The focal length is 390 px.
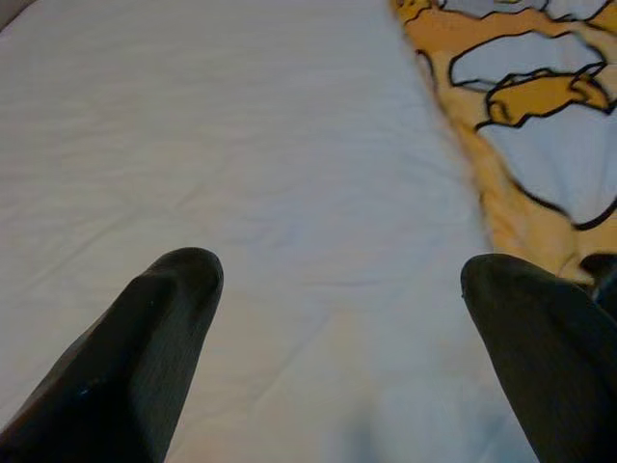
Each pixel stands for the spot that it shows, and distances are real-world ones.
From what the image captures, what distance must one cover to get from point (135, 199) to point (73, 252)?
0.07m

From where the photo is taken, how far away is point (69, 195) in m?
0.40

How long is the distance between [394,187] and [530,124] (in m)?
0.13

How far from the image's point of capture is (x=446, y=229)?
30.2 cm

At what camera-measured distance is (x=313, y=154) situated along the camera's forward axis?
38.3 cm

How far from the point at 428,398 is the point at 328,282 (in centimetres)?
10.2

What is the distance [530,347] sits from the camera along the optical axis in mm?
75

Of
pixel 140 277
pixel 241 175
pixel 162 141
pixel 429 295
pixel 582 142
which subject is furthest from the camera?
pixel 162 141

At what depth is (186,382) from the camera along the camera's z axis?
3.29 inches

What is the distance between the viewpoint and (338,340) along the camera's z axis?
260 millimetres

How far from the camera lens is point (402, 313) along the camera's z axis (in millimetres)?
265

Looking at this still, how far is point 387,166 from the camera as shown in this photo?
0.35 metres

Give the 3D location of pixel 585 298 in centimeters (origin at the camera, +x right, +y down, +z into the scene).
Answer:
(4.8, 1.2, 6.9)

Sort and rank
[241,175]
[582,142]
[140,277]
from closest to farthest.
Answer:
[140,277], [582,142], [241,175]

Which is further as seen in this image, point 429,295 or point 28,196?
point 28,196

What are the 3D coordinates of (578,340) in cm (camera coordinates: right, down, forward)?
(4.2, 1.7, 6.2)

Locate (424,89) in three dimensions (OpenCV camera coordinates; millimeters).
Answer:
(118, -150, 412)

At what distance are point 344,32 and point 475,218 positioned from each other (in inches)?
13.96

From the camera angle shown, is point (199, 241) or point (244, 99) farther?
point (244, 99)

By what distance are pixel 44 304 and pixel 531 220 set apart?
1.250ft

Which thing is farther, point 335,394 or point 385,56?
point 385,56

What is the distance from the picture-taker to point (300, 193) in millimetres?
353
